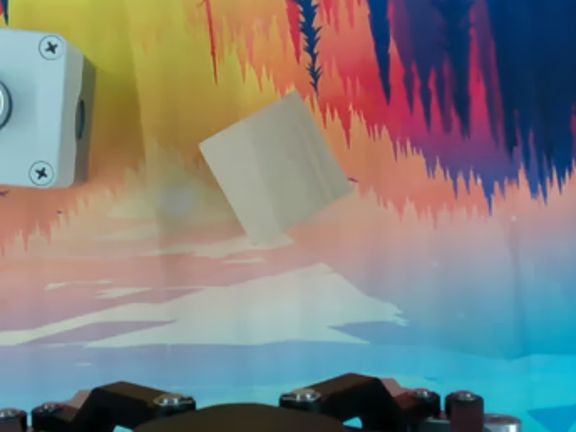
From the viewpoint of this shot, is pixel (230, 71) under 80 cm away? Return a boolean. -> true
Depth of pixel (310, 372) from the viewer (cm)? Digits only. -> 45.0
Say how far pixel (46, 295) is from pixel (310, 372). I need it in cm. Digits only. -> 16.1
At what distance from the camera does pixel (46, 295) appear (cm)? Digits only. -> 43.5
In the actual world, pixel (230, 71) is how far from pixel (39, 292) (cm)? Digits only. -> 17.0
In this picture, how far from the camera is pixel (39, 292) (cm)? Digits only. -> 43.5
